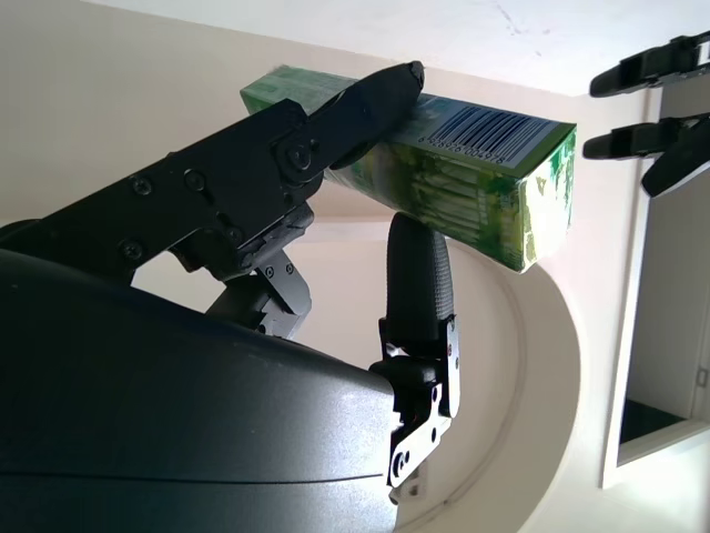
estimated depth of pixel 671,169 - 26.8 cm
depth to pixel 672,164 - 26.8 cm
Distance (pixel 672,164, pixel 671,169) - 0.3 cm
